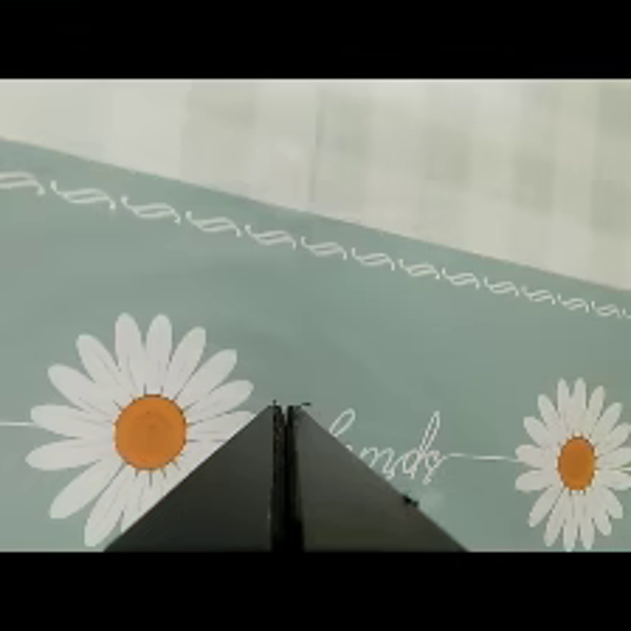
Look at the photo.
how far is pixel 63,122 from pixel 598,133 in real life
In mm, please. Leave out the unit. 388
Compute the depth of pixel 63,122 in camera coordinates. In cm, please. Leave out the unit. 33.3
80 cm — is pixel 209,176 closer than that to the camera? Yep
